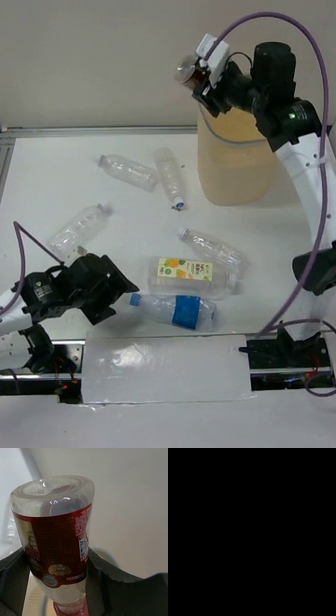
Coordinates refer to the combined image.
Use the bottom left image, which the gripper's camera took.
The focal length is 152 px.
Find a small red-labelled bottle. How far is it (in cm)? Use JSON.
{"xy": [53, 541], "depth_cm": 9.4}
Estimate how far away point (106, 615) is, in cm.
7.2
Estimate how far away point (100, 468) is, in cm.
48.7
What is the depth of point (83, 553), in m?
0.11
